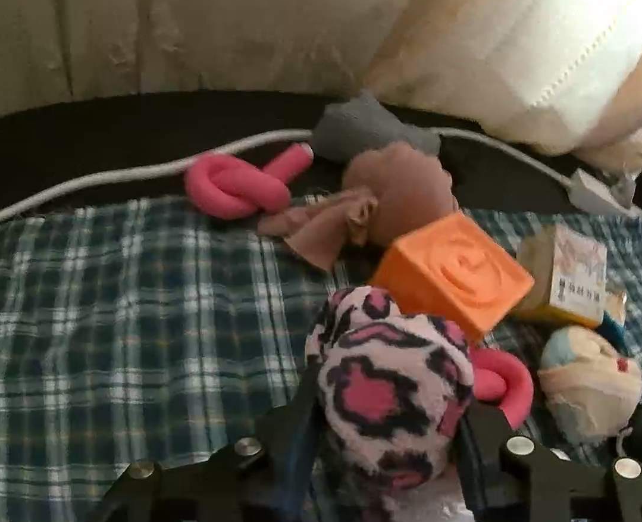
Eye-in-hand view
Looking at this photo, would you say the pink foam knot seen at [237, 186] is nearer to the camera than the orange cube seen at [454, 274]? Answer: Nope
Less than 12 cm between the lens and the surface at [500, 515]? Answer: Yep
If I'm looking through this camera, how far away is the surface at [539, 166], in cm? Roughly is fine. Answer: 34 cm, roughly.
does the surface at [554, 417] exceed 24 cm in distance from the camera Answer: Nope
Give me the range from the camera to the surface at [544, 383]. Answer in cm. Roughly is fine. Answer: The camera is 15 cm from the surface at [544, 383].
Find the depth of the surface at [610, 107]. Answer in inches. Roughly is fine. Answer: Depth: 13 in.
